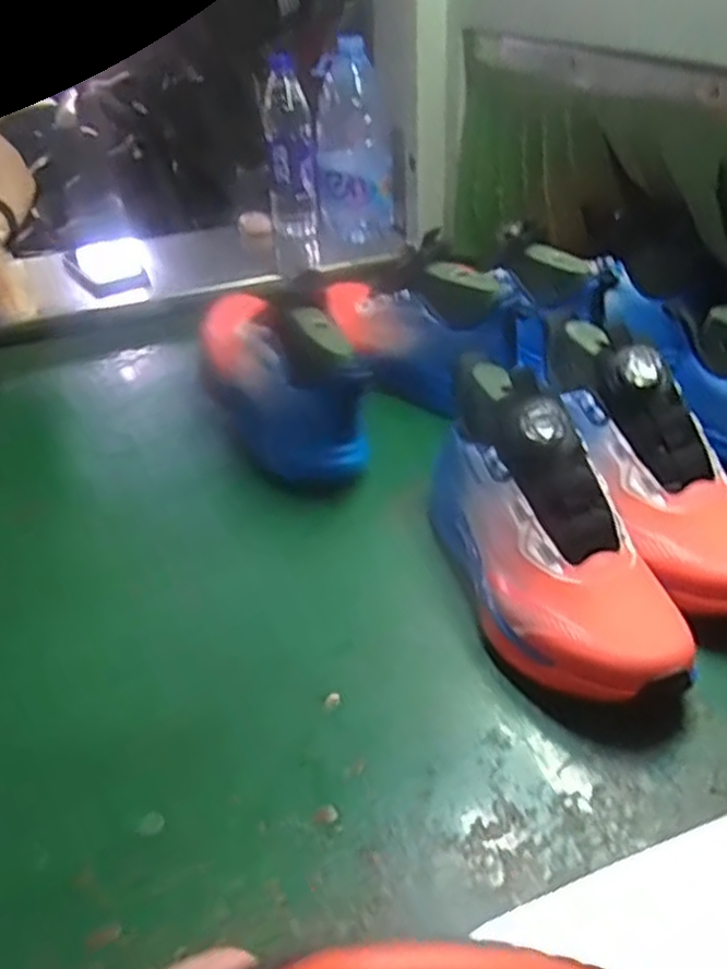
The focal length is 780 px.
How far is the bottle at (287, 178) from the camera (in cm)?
110.8
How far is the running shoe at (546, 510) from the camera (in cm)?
51.4
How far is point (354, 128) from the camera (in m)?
1.024
